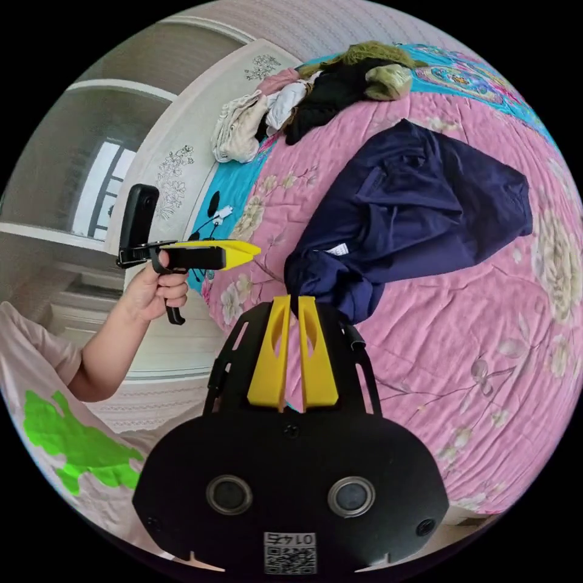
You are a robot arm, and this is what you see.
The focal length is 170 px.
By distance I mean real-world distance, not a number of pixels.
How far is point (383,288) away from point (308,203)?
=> 24.5 cm.
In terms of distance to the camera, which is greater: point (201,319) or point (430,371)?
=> Point (201,319).
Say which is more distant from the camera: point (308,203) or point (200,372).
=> Point (200,372).
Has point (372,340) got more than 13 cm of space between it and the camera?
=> Yes.
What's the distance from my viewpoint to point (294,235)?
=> 35.1 cm.
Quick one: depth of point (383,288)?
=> 22.4 cm.
